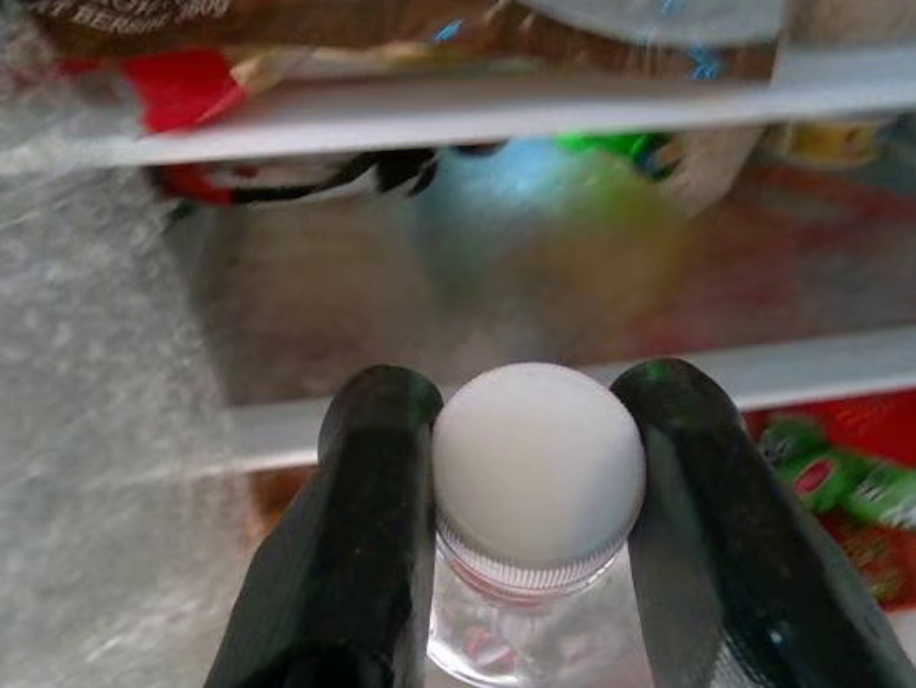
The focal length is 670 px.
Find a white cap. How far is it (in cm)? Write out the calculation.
Position in the image: (538, 452)
Edges: (539, 364), (539, 591)
Size in pixels = 591 - 364 = 227 px
Actual size ~ 2.8 cm
Distance = focal length * actual size / size in pixels = 670 * 2.8 / 227 = 8.3 cm
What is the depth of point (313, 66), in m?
0.19
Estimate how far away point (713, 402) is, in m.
0.09
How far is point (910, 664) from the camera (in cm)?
6.0
